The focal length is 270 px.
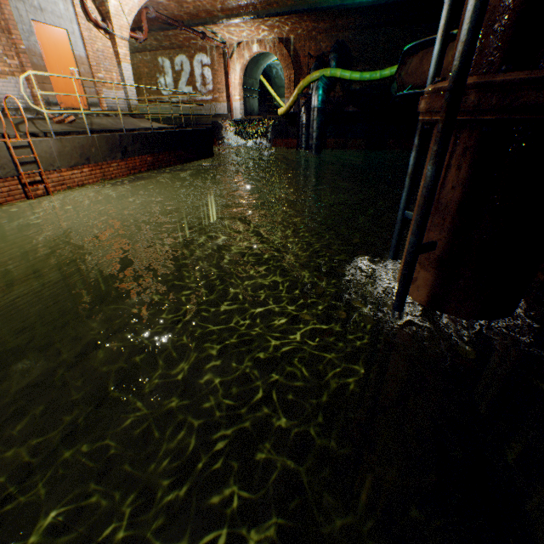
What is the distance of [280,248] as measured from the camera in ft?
45.0

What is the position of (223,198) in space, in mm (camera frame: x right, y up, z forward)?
(-3388, 5187, 19188)

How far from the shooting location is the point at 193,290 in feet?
32.4

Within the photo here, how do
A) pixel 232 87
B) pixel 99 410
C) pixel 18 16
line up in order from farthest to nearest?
1. pixel 232 87
2. pixel 18 16
3. pixel 99 410

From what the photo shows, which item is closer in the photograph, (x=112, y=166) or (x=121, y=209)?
(x=112, y=166)

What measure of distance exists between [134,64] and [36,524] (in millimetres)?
24819

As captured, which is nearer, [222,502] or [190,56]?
[222,502]

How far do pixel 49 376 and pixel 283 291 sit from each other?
23.2ft

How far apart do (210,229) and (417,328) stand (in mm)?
12155

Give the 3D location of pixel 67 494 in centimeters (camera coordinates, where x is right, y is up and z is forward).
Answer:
(-355, -386, 472)

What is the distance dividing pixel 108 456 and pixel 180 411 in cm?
147

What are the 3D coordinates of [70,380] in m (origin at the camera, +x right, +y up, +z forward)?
(-4.74, -2.54, 6.38)

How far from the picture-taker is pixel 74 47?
8.63 m

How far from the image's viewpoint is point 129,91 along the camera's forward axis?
1066cm

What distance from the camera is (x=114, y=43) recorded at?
32.3ft

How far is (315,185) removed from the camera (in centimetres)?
1421

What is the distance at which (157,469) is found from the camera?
5.10 meters

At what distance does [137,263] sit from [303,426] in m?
7.59

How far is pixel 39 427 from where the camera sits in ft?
18.0

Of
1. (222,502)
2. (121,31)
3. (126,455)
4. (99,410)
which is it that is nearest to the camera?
(222,502)

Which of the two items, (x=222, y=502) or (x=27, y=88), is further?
(x=27, y=88)

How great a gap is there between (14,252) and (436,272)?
26.8 feet

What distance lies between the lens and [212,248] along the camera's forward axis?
12.4 meters
